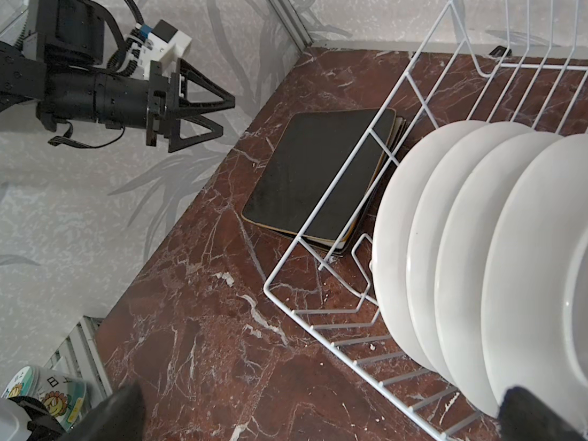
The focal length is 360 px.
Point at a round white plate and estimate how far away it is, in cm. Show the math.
Pixel: (488, 185)
Opposite edges: (455, 384), (512, 138)
Size in the image = sqrt((512 - 455)^2 + (384 - 138)^2) = 253 px
Real size: about 15.7 cm
Depth = focal length * real size / size in the image = 360 * 15.7 / 253 = 22.3 cm
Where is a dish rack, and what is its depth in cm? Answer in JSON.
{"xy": [566, 82], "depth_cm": 44.5}
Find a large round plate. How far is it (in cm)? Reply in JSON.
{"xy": [470, 149], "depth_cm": 25.2}
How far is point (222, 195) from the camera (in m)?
0.69
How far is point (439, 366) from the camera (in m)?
0.25
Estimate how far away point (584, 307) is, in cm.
21.7
